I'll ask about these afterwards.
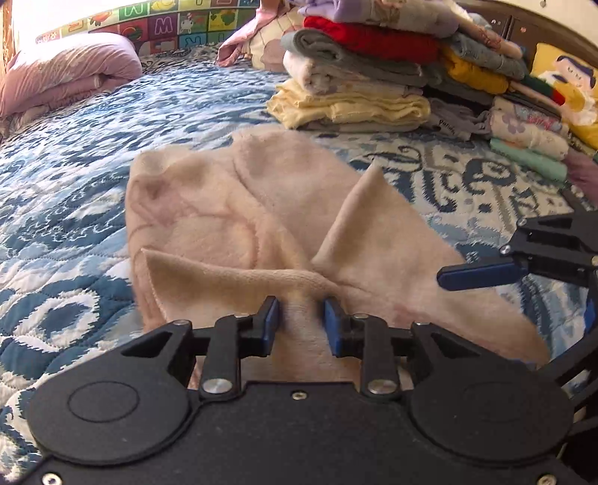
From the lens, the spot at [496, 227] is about 26.6 cm away.
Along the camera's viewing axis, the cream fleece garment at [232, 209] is 21.3 cm out.
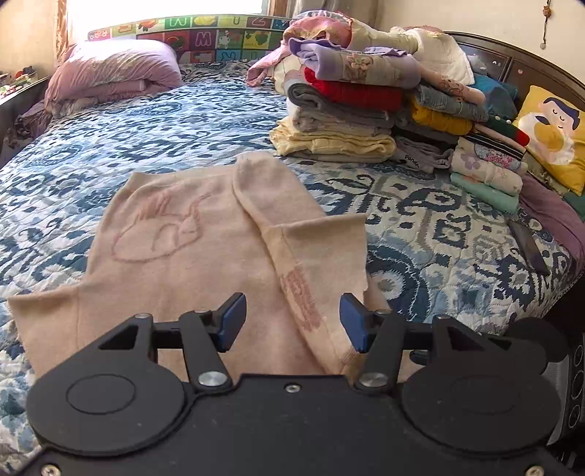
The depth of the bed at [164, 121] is 71.3 cm.
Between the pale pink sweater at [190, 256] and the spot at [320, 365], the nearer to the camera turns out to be the spot at [320, 365].
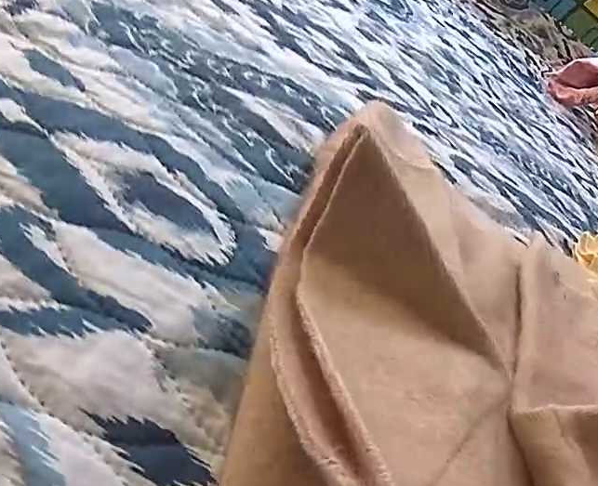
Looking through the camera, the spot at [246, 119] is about 40.0 cm away.
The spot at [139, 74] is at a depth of 37.0 cm.
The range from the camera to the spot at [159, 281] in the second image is 27.5 cm.
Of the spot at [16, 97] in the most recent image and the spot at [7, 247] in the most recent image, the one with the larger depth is the spot at [16, 97] in the most recent image.
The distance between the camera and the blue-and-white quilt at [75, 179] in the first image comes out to 28.4 cm.
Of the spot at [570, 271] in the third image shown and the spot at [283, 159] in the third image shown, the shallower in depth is the spot at [283, 159] in the third image shown.
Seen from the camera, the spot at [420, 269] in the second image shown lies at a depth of 36.2 cm.
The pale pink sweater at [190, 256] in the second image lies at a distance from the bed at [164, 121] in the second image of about 61.5 cm.
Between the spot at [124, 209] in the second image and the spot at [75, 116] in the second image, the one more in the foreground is the spot at [124, 209] in the second image.
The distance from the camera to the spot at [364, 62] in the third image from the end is 35.9 cm.
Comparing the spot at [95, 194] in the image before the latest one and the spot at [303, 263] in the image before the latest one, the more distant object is the spot at [95, 194] in the image before the latest one.
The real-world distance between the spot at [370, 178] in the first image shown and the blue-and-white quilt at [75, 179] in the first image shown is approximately 37.5 cm.
